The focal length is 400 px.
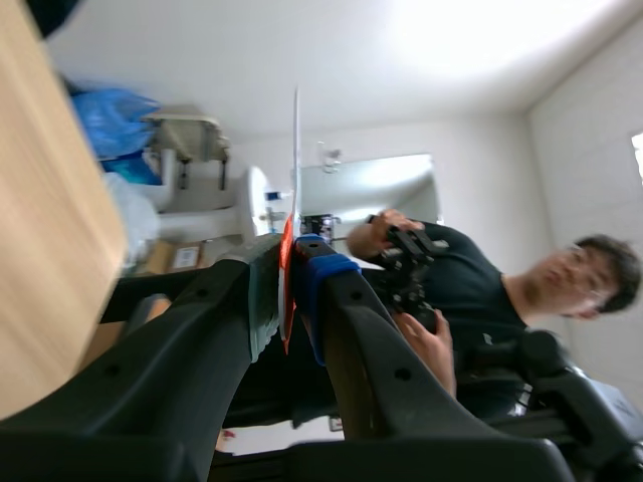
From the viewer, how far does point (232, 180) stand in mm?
2456

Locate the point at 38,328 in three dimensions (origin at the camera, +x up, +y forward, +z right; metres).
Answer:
(-0.080, 0.341, -0.254)

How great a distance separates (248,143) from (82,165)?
2090mm

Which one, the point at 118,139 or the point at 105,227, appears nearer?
the point at 105,227

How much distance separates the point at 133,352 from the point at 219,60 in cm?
176.7

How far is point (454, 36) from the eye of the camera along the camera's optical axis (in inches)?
63.56

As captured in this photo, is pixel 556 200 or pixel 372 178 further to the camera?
pixel 372 178

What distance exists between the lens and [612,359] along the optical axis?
2.043m

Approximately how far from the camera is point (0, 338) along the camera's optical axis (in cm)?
30.0

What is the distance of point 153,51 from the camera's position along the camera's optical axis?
1.502m

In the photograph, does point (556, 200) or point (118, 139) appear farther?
point (556, 200)

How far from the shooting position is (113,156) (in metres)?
1.732

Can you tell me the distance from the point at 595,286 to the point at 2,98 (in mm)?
1017

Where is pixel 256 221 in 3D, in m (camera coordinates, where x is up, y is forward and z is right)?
(0.093, 2.143, -0.386)

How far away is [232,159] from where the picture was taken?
247.4 cm

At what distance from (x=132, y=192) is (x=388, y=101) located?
1.428m

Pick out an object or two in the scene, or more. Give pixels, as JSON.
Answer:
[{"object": "thin white disc", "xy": [295, 151]}, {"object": "dark shirt", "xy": [483, 301]}]

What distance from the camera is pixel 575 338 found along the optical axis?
2.319 m
